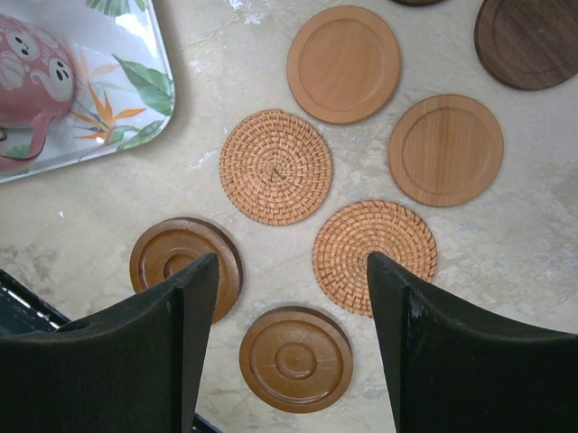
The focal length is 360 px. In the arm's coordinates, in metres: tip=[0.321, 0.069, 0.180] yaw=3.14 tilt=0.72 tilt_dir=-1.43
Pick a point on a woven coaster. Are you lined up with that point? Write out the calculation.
Woven coaster: pixel (275, 158)
Spot straight below the gripper: (317, 206)
Offset right in the image ≈ -0.036 m
Offset up in the image ≈ 0.042 m
Image right, in the arm's axes = (cos(yaw), sin(yaw)) = (cos(3.14), sin(3.14)) = (-1.000, 0.002)
Image up, in the arm's axes = (-sin(yaw), cos(yaw)) = (-0.002, -1.000)
Move = offset right × image right + offset up × image up = -0.036 × (-1.000, 0.002) + 0.042 × (-0.002, -1.000) = (0.036, -0.042) m
Goal = tip + move = (0.321, 0.069) + (0.036, -0.042) = (0.357, 0.027) m
Distance to move = √(0.036² + (-0.042)²) = 0.055 m
Lined up (within 0.02 m)? 0.055 ≥ 0.02, so no
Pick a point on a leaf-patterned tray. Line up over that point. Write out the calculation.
Leaf-patterned tray: pixel (123, 105)
Spot straight below the gripper: (317, 206)
Offset right in the image ≈ -0.174 m
Offset up in the image ≈ 0.089 m
Image right, in the arm's axes = (cos(yaw), sin(yaw)) = (cos(3.14), sin(3.14)) = (-1.000, 0.002)
Image up, in the arm's axes = (-sin(yaw), cos(yaw)) = (-0.002, -1.000)
Move = offset right × image right + offset up × image up = -0.174 × (-1.000, 0.002) + 0.089 × (-0.002, -1.000) = (0.174, -0.089) m
Goal = tip + move = (0.321, 0.069) + (0.174, -0.089) = (0.495, -0.020) m
Distance to move = √(0.174² + (-0.089)²) = 0.195 m
Lined up before the move (within 0.02 m)? 0.195 ≥ 0.02, so no
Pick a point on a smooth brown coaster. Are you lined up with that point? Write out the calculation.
Smooth brown coaster: pixel (295, 356)
Spot straight below the gripper: (317, 206)
Offset right in the image ≈ -0.021 m
Offset up in the image ≈ -0.146 m
Image right, in the arm's axes = (cos(yaw), sin(yaw)) = (cos(3.14), sin(3.14)) = (-1.000, 0.002)
Image up, in the arm's axes = (-sin(yaw), cos(yaw)) = (-0.002, -1.000)
Move = offset right × image right + offset up × image up = -0.021 × (-1.000, 0.002) + (-0.146) × (-0.002, -1.000) = (0.021, 0.146) m
Goal = tip + move = (0.321, 0.069) + (0.021, 0.146) = (0.342, 0.215) m
Distance to move = √(0.021² + 0.146²) = 0.148 m
Lined up (within 0.02 m)? 0.148 ≥ 0.02, so no
